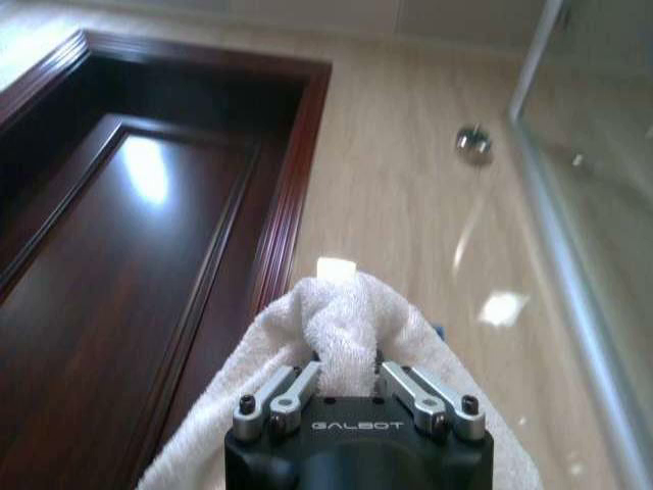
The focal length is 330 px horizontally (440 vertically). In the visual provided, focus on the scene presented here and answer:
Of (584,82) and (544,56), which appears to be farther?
(544,56)

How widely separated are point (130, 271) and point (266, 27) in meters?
0.821

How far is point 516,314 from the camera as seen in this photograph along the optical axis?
601 millimetres

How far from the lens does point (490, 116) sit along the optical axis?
0.933m

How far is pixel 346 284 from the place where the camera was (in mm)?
231

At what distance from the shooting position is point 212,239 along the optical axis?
0.789 meters

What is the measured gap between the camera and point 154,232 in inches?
31.31

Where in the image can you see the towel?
[342,316]

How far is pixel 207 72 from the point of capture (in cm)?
97.6

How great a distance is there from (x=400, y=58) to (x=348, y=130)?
0.385m

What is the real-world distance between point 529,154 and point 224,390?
2.684 feet

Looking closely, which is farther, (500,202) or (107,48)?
(107,48)

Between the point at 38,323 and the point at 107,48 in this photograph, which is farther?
the point at 107,48

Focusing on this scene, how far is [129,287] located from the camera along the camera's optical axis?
71.4cm

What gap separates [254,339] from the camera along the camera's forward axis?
0.762 ft

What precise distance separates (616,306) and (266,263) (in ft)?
1.955

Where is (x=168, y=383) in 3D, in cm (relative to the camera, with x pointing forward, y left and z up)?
(61.1, 29.6, -18.4)

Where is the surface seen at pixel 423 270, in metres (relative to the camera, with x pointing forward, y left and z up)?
(0.644, -0.183, -0.029)
